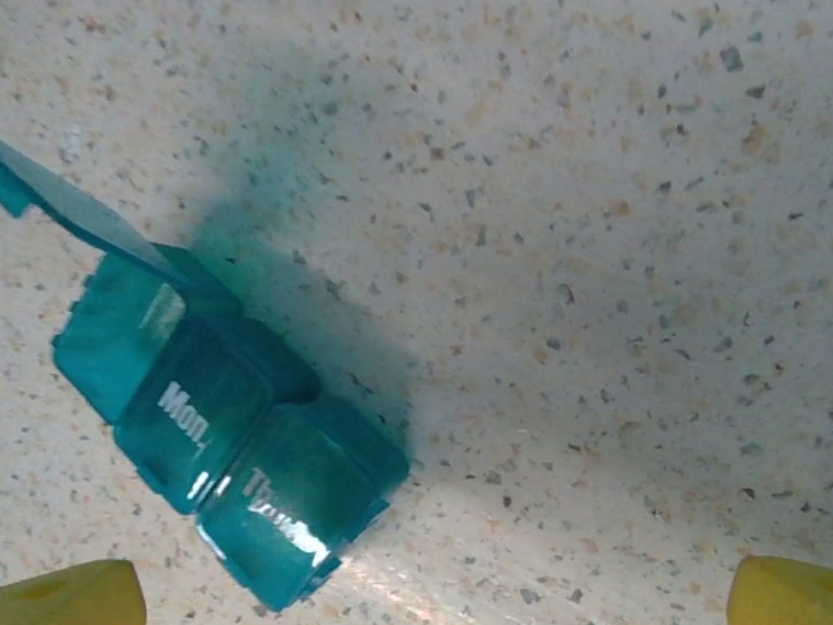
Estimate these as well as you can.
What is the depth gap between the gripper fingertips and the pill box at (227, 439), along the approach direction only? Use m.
Approx. 0.036 m.
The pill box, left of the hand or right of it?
Left.
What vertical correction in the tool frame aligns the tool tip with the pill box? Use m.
Up: 0.004 m.
